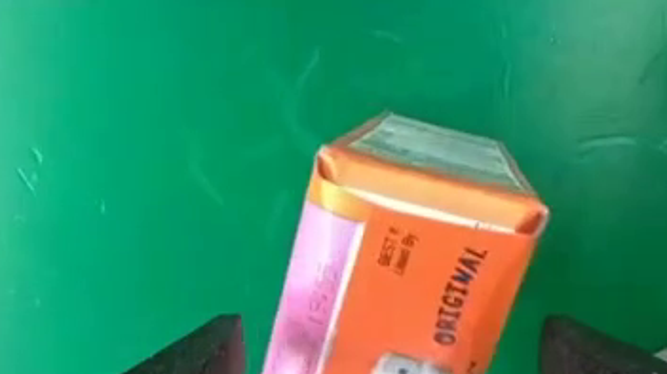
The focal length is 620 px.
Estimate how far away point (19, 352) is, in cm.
27.7
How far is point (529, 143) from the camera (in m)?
0.217
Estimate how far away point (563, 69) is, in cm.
20.9
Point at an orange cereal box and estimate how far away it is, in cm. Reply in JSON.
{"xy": [401, 352], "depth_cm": 11.0}
